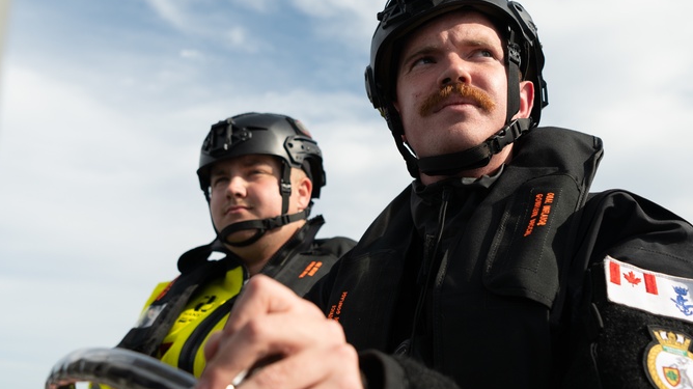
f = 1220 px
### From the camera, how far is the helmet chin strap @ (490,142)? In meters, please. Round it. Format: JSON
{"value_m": 1.6}

